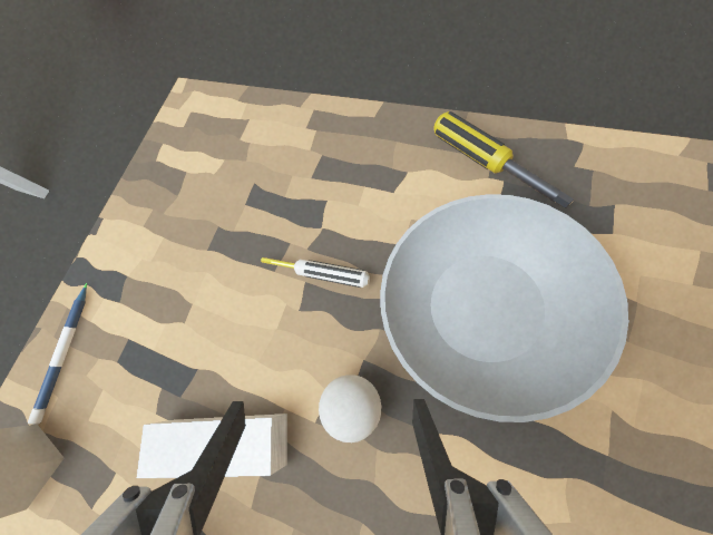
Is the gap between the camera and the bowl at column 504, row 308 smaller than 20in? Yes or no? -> Yes
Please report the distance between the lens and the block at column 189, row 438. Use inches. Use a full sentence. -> Looking through the camera, the block at column 189, row 438 is about 8.6in away.
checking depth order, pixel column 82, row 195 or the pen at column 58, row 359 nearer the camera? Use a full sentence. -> In this photo, of pixel column 82, row 195 and the pen at column 58, row 359, the one closer to the camera is the pen at column 58, row 359.
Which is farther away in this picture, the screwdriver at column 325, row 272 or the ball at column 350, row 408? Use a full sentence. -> Between the ball at column 350, row 408 and the screwdriver at column 325, row 272, the one that lies farther from the camera is the screwdriver.
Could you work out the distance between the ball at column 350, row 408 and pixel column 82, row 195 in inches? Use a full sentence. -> As the crow flies, the ball at column 350, row 408 to pixel column 82, row 195 is 63.9in.
